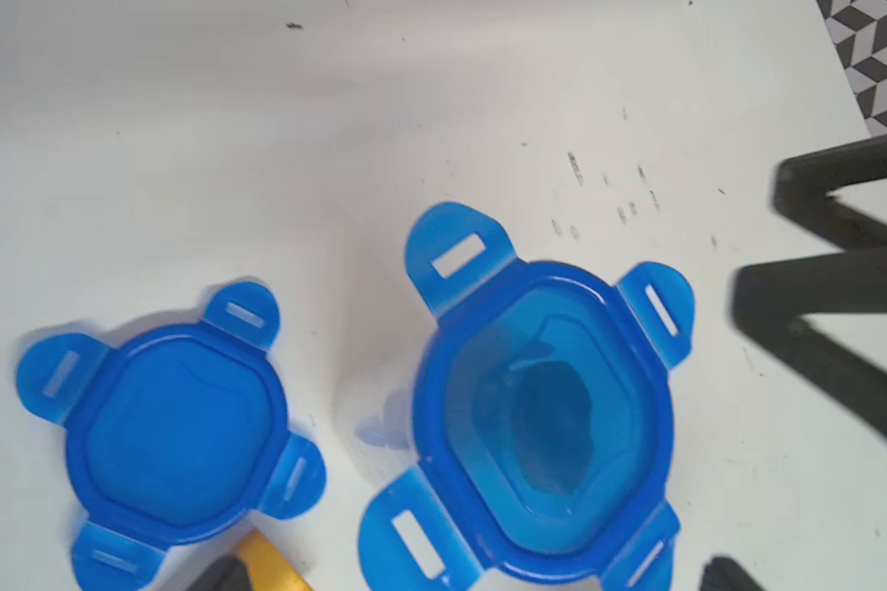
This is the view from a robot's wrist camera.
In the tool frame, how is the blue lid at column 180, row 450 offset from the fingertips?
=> Left by 11.6 cm / down by 11.1 cm / forward by 13.2 cm.
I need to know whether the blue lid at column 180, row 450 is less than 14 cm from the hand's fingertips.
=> No.
